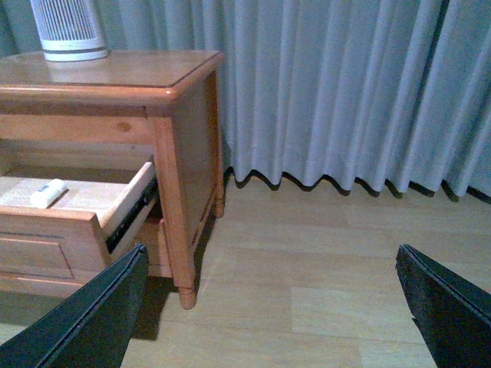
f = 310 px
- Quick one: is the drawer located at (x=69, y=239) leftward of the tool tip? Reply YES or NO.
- YES
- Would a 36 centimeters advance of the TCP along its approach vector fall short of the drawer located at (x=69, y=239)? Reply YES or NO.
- NO
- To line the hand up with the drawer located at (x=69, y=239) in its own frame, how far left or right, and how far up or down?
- left by 21.2 centimeters, down by 15.7 centimeters
